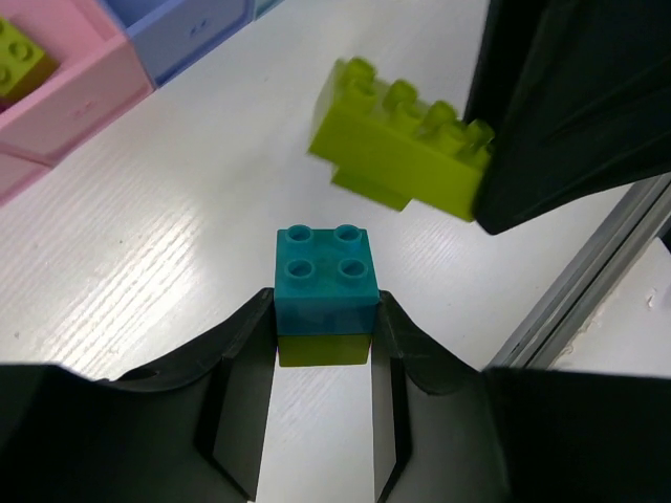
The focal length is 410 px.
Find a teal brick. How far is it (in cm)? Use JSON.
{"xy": [326, 275], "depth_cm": 12.9}
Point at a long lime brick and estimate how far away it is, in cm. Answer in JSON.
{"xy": [404, 141], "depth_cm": 12.5}
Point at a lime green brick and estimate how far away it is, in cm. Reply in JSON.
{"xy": [324, 349], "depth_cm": 14.0}
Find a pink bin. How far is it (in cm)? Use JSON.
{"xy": [73, 79], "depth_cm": 17.2}
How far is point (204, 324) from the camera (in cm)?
26.5
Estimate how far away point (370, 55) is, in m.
0.280
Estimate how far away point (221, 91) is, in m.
0.256
